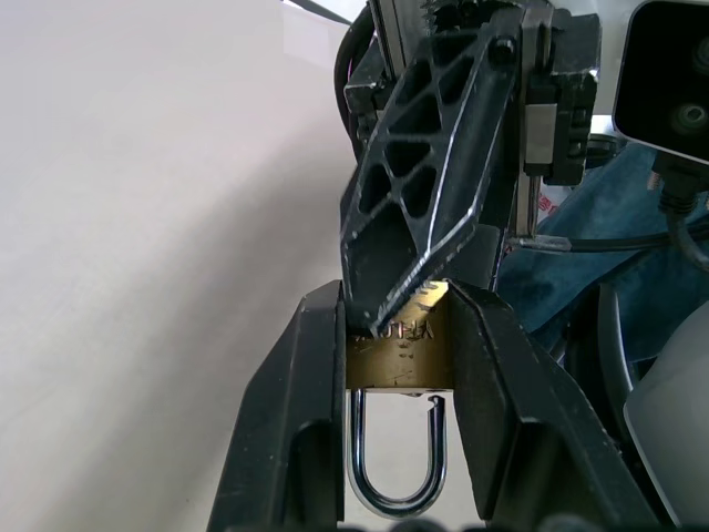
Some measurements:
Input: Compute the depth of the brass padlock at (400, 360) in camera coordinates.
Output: 9.3 centimetres
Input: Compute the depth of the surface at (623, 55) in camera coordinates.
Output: 11.2 centimetres
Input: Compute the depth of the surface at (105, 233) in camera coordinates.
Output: 24.4 centimetres
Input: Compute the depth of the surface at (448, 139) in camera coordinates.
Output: 8.0 centimetres
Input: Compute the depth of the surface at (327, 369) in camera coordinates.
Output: 7.1 centimetres
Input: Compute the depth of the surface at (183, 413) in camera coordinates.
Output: 20.5 centimetres
